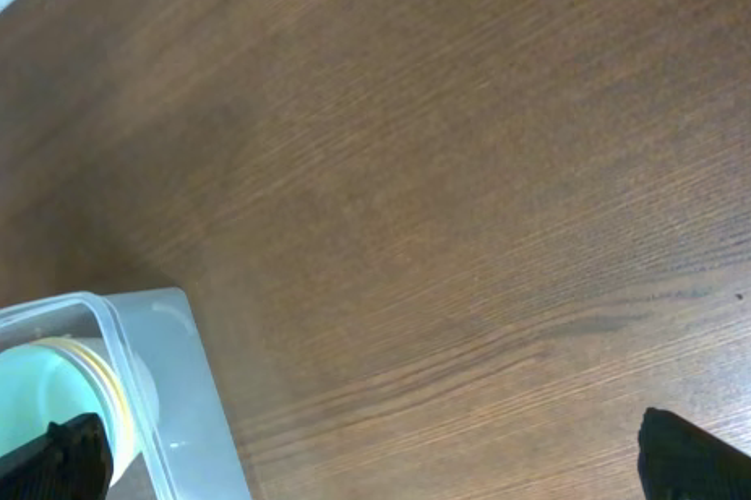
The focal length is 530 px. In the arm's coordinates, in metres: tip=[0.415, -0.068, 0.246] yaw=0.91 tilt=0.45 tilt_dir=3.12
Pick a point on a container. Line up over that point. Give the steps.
Container: pixel (180, 495)
Going straight down, the gripper lands at: (474, 278)
Gap right in the image ~ -0.164 m
Gap up in the image ~ -0.129 m
Image right, in the arm's axes = (cos(yaw), sin(yaw)) = (cos(0.91), sin(0.91)) = (0.614, 0.790)
Image up, in the arm's axes = (-sin(yaw), cos(yaw)) = (-0.790, 0.614)
Move = gap right * image right + gap up * image up = -0.164 * (0.614, 0.790) + (-0.129) * (-0.790, 0.614) = (0.001, -0.209) m
Goal = tip + move = (0.415, -0.068) + (0.001, -0.209) = (0.416, -0.277) m
Length of the move = sqrt(0.001**2 + (-0.209)**2) = 0.209 m
Already lined up (within 0.02 m)? 0.209 >= 0.02, so no
